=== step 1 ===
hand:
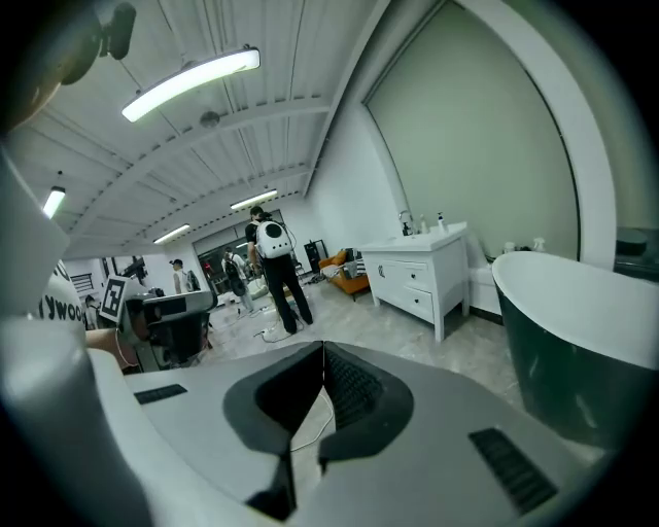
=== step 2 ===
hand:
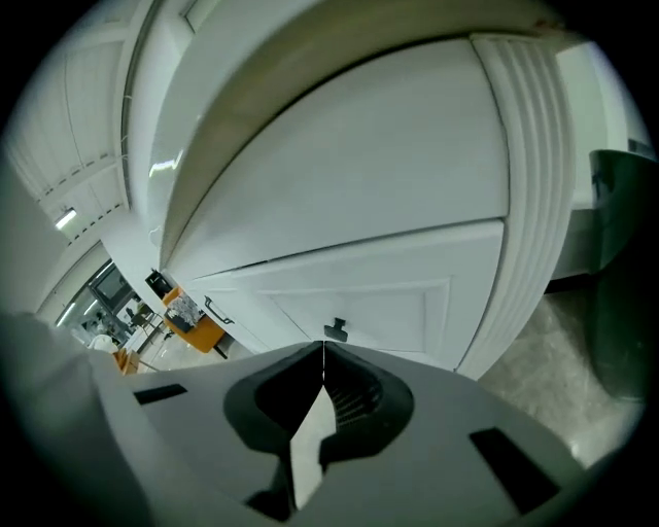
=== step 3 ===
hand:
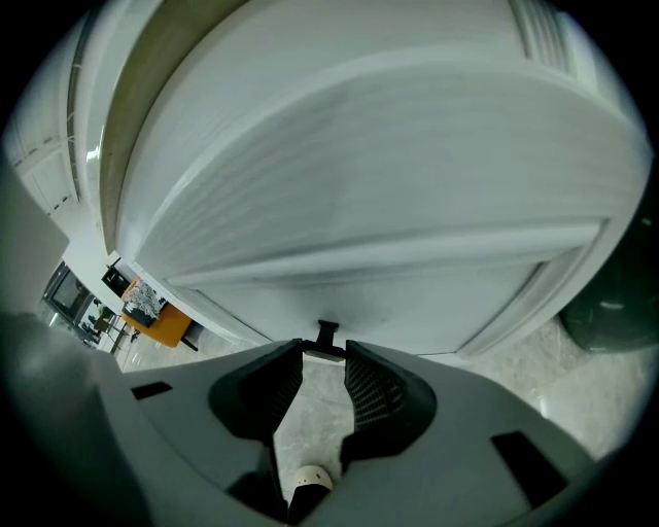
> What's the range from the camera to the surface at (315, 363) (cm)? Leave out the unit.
58
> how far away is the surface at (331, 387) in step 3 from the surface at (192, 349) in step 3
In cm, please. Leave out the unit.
104
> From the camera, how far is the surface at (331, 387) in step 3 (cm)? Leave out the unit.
49
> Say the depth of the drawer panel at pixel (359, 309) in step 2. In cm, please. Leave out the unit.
14
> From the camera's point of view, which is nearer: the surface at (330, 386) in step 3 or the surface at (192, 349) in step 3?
surface at (330, 386) in step 3
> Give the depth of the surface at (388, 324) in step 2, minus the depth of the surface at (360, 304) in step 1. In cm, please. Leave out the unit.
-197
